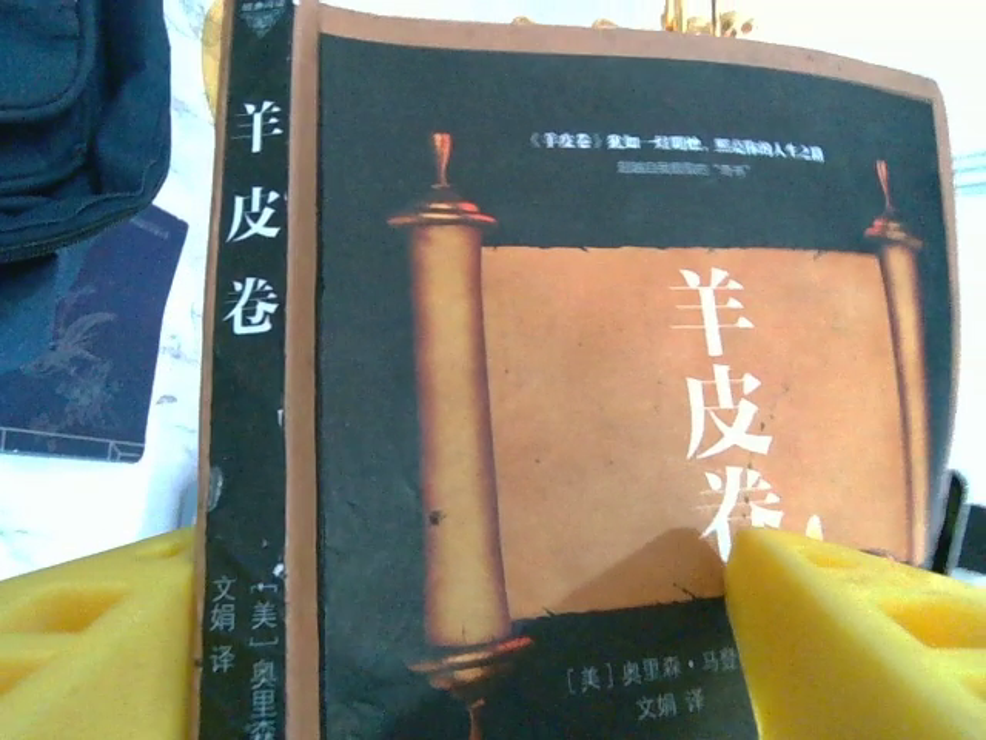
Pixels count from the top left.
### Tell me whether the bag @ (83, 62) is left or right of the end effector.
Looks like left.

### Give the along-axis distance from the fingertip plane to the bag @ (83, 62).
Approximately 17.5 cm.

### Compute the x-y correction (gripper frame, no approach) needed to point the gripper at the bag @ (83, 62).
Move the gripper 15.4 cm left and 6.2 cm up.

